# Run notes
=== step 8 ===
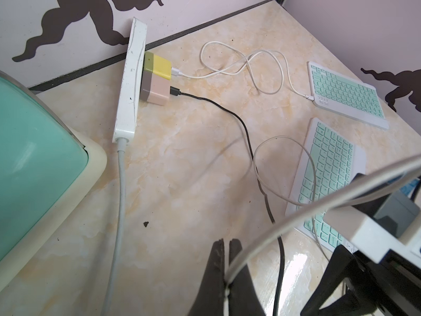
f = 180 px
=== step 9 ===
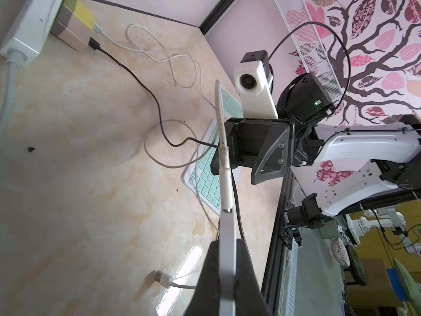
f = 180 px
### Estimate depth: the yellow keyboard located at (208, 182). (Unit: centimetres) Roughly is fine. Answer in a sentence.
I'd estimate 42 cm.

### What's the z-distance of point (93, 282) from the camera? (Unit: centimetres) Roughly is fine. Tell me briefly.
Maybe 22 cm.

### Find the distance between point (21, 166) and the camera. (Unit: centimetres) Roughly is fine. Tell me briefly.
Roughly 22 cm from the viewpoint.

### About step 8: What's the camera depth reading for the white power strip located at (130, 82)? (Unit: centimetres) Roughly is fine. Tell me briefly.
Roughly 27 cm from the viewpoint.

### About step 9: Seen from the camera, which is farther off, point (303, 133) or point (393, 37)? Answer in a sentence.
It would be point (393, 37).

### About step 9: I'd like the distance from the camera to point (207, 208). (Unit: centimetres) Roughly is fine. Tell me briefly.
About 39 cm from the camera.

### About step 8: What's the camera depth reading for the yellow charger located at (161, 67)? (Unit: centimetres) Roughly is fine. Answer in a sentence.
I'd estimate 31 cm.

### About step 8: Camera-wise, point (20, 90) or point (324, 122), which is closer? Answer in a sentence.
Point (20, 90) is nearer the lens.

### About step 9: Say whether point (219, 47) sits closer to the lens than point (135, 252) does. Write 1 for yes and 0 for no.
0

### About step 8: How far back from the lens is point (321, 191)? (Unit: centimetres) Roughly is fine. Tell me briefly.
33 cm from the camera.

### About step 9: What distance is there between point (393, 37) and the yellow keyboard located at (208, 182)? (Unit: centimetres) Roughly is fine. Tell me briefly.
Looks like 77 cm.

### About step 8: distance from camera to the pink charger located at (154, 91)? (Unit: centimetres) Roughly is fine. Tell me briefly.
Depth: 29 cm.

